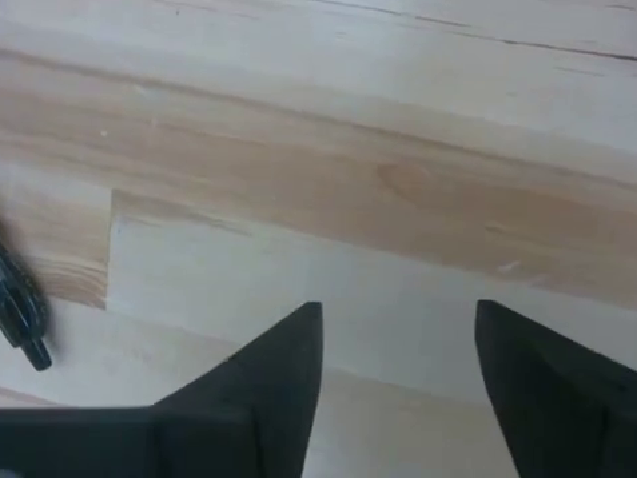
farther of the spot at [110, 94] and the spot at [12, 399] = the spot at [12, 399]
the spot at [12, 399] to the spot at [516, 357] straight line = 18.9cm
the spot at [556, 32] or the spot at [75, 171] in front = the spot at [556, 32]
